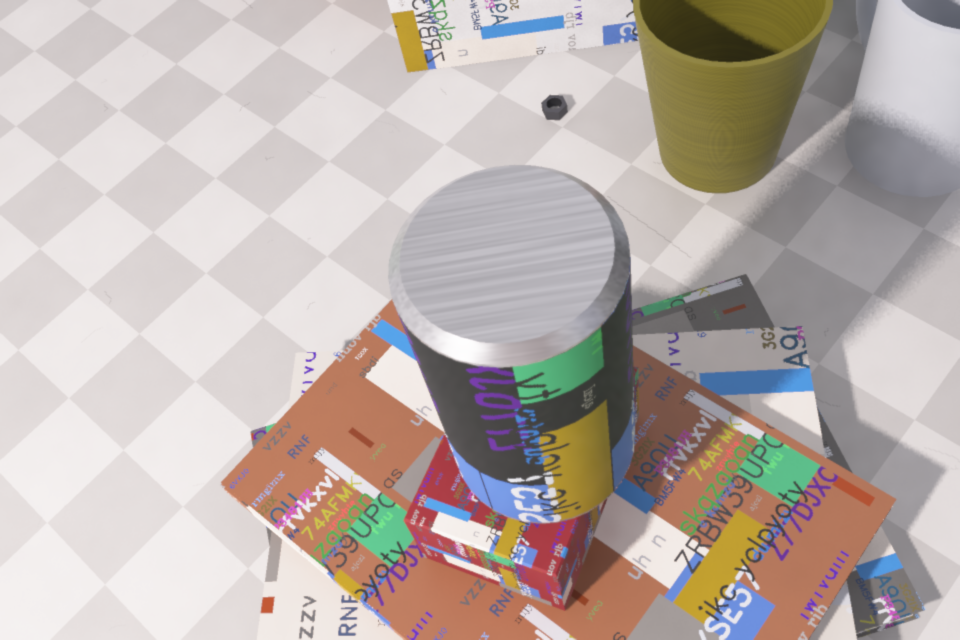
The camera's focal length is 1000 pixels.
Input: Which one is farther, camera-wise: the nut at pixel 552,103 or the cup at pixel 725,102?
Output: the nut
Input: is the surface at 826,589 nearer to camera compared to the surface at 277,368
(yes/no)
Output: yes
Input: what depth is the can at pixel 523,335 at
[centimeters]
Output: 25.4cm
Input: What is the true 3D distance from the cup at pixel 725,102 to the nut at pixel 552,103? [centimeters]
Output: 13.7cm
